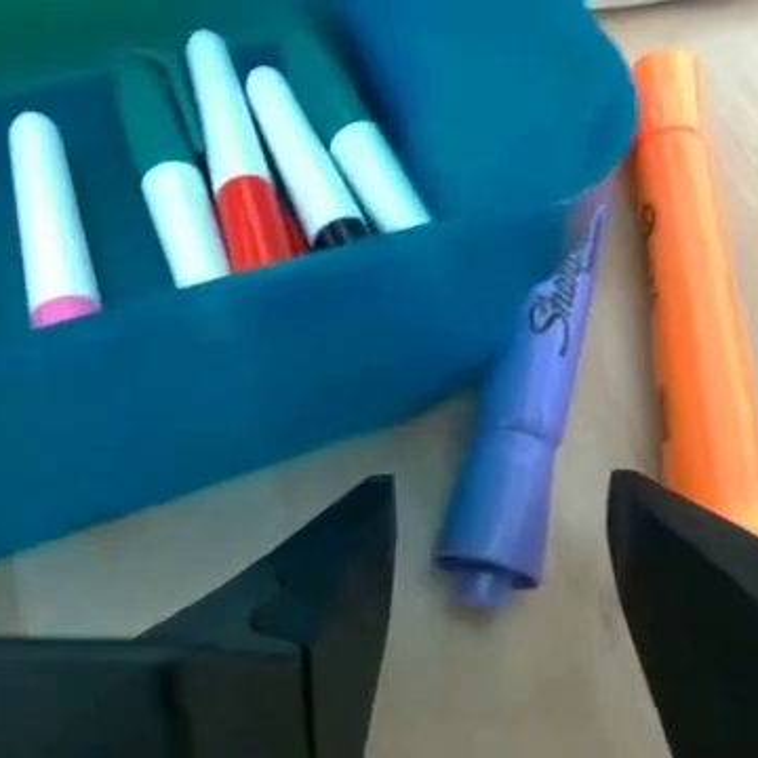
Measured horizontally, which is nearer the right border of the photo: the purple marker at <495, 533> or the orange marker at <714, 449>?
The orange marker
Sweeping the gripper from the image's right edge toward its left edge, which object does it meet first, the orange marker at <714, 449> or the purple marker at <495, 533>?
The orange marker
